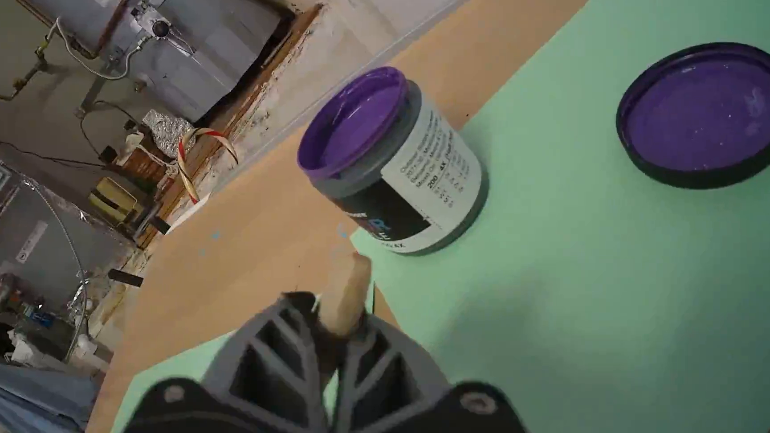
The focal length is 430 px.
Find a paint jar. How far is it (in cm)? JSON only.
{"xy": [377, 151], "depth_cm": 18.9}
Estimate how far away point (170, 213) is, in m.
1.413
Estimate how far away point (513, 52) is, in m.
0.282
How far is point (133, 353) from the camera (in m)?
0.422
